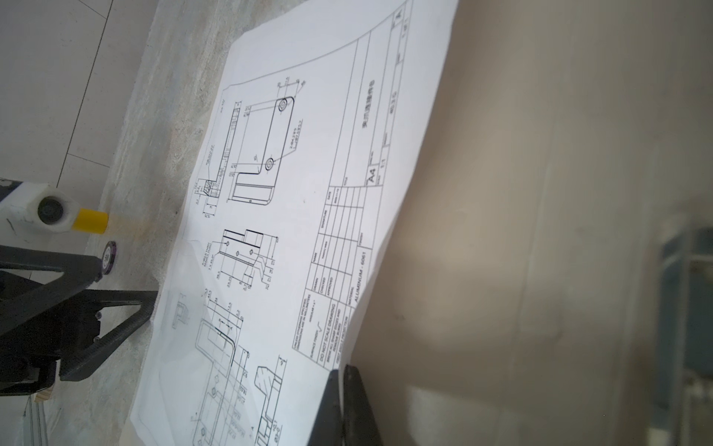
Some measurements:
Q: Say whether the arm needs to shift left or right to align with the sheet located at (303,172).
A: left
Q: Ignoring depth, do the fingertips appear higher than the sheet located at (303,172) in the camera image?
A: no
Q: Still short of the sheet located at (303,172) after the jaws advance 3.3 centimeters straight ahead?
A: yes
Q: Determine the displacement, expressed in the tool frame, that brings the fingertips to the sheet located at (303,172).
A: left by 2.2 centimeters, up by 5.5 centimeters, forward by 7.5 centimeters
